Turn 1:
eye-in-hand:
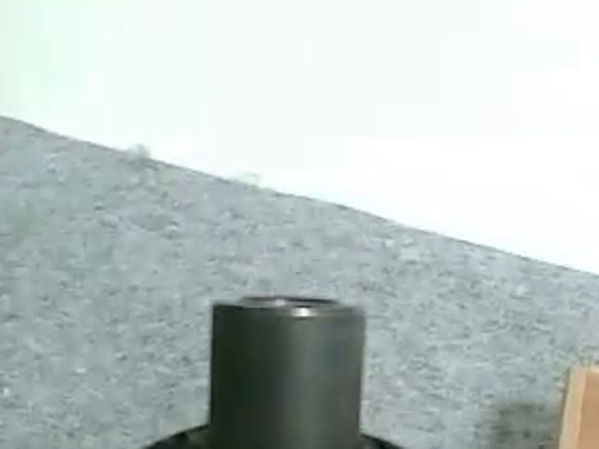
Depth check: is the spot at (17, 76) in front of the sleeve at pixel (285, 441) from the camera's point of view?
No.
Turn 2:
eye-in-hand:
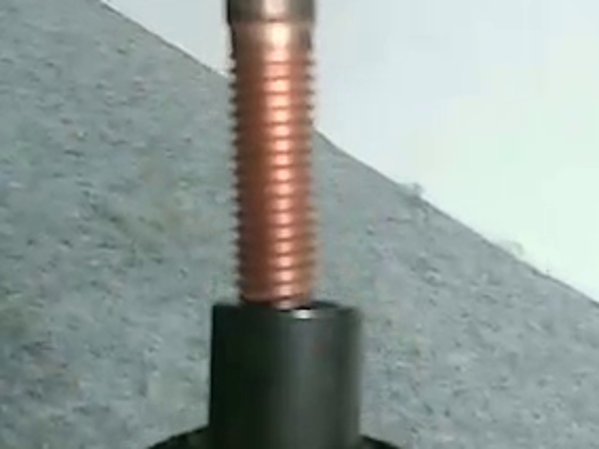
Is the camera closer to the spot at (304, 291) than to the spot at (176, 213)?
Yes.
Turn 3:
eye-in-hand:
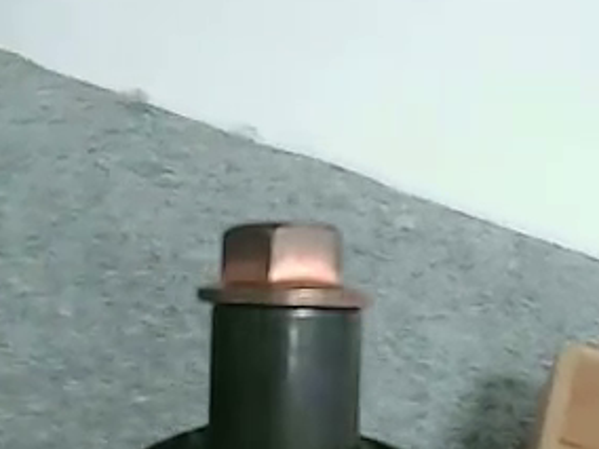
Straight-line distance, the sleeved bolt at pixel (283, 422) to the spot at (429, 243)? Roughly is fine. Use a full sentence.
The direct distance between the sleeved bolt at pixel (283, 422) and the spot at (429, 243) works out to 13 in.
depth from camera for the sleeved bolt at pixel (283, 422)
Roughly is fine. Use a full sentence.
Measured from the camera, the sleeved bolt at pixel (283, 422) is 4 in away.
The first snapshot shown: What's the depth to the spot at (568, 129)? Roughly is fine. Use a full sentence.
The distance between the lens and the spot at (568, 129) is 17 in.
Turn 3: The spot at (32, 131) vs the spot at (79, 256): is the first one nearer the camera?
No.
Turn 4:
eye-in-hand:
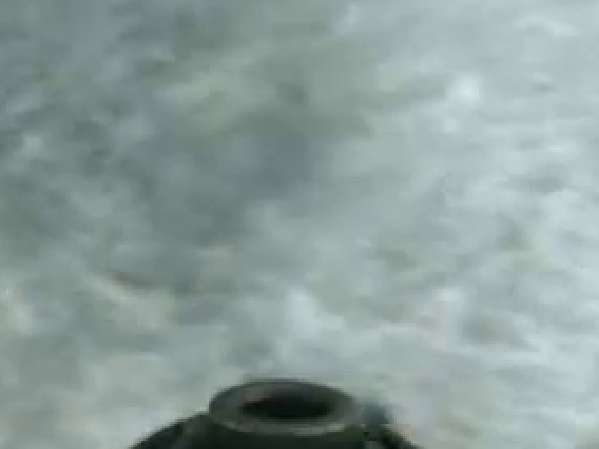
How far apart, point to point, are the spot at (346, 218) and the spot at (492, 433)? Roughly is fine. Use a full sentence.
A string stretched from the spot at (346, 218) to the spot at (492, 433) would measure 2 in.
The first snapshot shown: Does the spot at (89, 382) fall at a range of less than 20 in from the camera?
Yes.
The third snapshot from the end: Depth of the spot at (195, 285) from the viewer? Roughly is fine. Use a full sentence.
The distance from the camera to the spot at (195, 285) is 15 in.
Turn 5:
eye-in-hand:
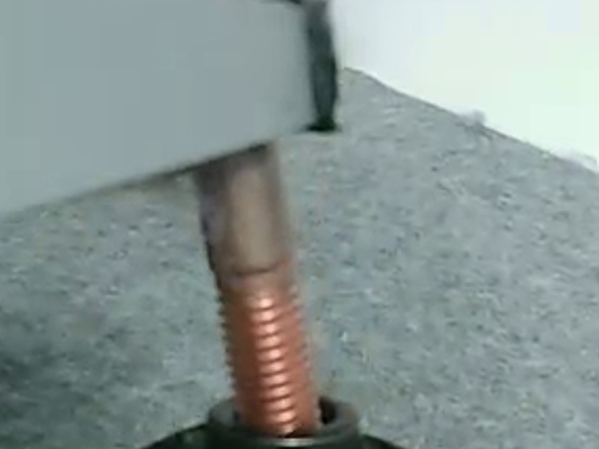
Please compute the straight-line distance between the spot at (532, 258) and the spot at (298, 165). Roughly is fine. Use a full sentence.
Between the spot at (532, 258) and the spot at (298, 165), the distance is 5 in.
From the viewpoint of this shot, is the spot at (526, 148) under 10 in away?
No.
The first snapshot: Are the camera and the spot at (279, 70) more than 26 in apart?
No.
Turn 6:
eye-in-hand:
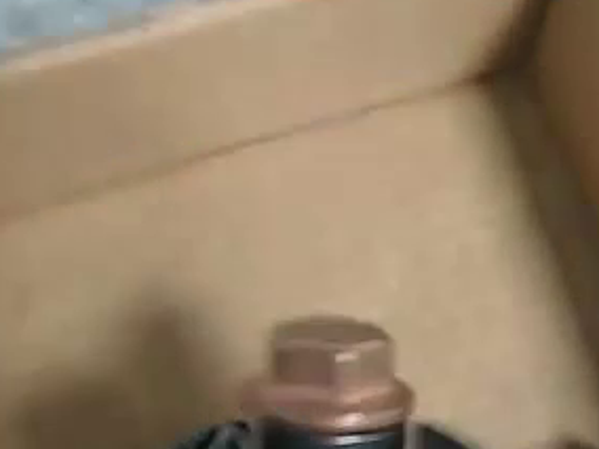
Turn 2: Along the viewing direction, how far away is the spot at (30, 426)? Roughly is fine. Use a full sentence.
The distance from the camera to the spot at (30, 426) is 11 in.
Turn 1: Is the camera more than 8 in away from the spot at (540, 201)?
Yes.
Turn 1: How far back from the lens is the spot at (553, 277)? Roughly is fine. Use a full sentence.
The range from the camera to the spot at (553, 277) is 18 in.
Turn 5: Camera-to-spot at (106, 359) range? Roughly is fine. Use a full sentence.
The camera depth at the spot at (106, 359) is 12 in.
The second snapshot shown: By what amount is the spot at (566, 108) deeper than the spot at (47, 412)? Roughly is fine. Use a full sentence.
From the viewpoint, the spot at (566, 108) is farther than the spot at (47, 412) by approximately 7 in.
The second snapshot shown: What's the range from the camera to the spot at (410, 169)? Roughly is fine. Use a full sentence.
Along the camera's viewing axis, the spot at (410, 169) is 21 in out.
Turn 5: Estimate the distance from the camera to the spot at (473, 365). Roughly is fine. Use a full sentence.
The photo places the spot at (473, 365) at a depth of 13 in.
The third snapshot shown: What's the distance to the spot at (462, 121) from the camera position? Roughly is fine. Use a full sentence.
From the lens, the spot at (462, 121) is about 18 in away.
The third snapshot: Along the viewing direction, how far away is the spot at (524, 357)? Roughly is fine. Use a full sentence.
Along the camera's viewing axis, the spot at (524, 357) is 15 in out.
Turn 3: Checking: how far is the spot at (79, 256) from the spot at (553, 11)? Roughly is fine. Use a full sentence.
A string stretched from the spot at (79, 256) to the spot at (553, 11) would measure 9 in.
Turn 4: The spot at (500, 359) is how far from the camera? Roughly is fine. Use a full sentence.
Along the camera's viewing axis, the spot at (500, 359) is 7 in out.
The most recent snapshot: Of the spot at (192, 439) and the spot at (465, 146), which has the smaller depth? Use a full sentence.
In the depth comparison of the spot at (192, 439) and the spot at (465, 146), the closer one is the spot at (192, 439).
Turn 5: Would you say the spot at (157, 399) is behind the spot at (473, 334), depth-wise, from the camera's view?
No.
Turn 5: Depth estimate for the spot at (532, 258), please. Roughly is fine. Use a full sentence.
In camera coordinates, the spot at (532, 258) has a depth of 16 in.
